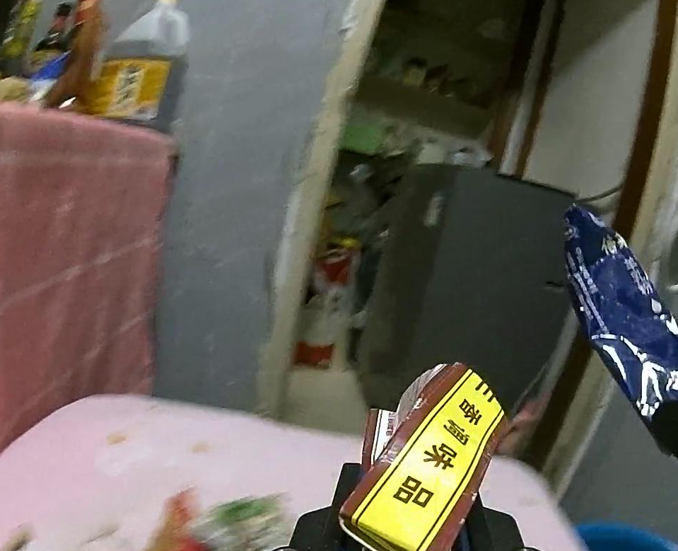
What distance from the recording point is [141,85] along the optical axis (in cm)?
56.5

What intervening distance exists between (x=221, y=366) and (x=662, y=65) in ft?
3.952

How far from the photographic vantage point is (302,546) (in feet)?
0.239

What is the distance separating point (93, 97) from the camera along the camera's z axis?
1.795 ft

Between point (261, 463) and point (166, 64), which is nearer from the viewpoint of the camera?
point (261, 463)

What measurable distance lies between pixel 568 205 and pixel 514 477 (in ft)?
3.361

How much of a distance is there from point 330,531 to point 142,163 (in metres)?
0.523

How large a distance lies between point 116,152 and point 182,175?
0.268 meters

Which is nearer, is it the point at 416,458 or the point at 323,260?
the point at 416,458

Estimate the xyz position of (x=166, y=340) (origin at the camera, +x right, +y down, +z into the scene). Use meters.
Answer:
(-0.312, 0.103, 0.731)

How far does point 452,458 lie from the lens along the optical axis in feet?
0.254

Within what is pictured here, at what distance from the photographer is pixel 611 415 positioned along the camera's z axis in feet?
2.761

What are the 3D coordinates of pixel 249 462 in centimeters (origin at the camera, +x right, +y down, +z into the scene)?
(-7.2, 14.0, 30.7)

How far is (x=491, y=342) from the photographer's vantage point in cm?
119.2

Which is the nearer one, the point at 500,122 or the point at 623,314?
the point at 623,314

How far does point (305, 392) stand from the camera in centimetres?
149.5

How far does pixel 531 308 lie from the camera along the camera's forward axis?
1.185 meters

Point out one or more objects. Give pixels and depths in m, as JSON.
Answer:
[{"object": "folded yellow-and-brown paper packet", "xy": [425, 484], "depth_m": 0.072}, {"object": "pink-covered bench", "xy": [68, 498], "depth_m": 0.211}]
